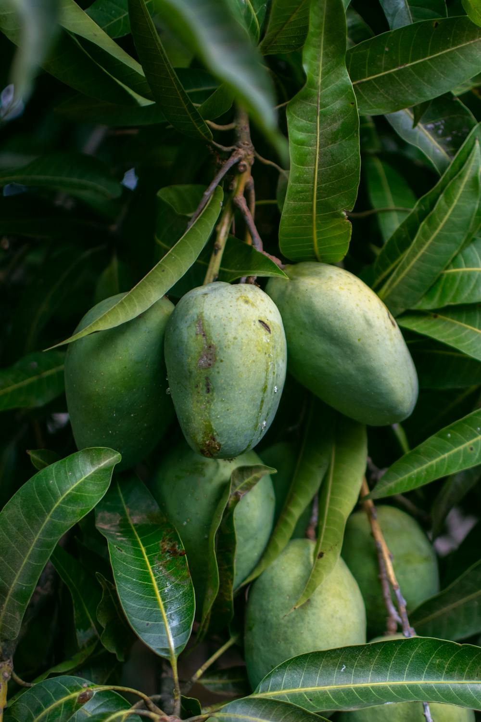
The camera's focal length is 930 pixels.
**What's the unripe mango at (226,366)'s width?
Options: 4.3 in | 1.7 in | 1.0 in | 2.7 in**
2.7 in

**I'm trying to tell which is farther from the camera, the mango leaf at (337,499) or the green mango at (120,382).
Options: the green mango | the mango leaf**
the mango leaf

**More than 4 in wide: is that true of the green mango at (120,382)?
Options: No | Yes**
No

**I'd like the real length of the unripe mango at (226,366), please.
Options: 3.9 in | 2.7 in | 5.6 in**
3.9 in

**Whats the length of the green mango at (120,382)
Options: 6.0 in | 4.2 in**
4.2 in

